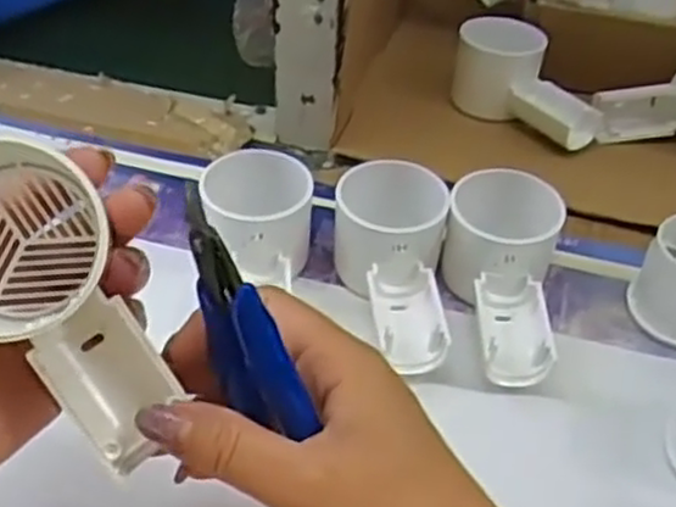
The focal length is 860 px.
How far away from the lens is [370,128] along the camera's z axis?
1.892 ft

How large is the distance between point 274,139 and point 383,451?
342 mm

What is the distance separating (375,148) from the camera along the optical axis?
0.562 meters

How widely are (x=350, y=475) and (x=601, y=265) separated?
0.928ft

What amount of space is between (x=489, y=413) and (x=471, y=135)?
0.232 meters

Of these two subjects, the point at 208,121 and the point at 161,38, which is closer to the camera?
the point at 208,121

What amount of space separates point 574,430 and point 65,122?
386mm

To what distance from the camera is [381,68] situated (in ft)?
2.086

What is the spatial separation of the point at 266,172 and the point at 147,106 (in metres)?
0.177

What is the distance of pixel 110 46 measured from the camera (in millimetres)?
706

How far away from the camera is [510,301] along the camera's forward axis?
45.0 centimetres

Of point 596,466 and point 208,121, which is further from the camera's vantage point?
point 208,121

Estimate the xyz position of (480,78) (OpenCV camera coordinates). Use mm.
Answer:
(98, -121, 591)

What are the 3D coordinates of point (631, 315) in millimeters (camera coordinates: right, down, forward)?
(159, 33, 466)

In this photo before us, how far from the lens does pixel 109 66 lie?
0.698 meters

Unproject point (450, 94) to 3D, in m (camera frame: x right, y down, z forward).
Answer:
(0.082, -0.116, 0.624)

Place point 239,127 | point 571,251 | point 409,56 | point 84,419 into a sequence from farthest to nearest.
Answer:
1. point 409,56
2. point 239,127
3. point 571,251
4. point 84,419

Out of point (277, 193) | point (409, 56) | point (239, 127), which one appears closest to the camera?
point (277, 193)

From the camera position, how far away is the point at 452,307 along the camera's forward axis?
46.3 centimetres

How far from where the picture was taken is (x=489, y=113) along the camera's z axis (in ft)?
1.962

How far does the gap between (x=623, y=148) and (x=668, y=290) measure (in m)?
0.160

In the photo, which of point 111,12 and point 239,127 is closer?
point 239,127

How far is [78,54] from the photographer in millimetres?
691
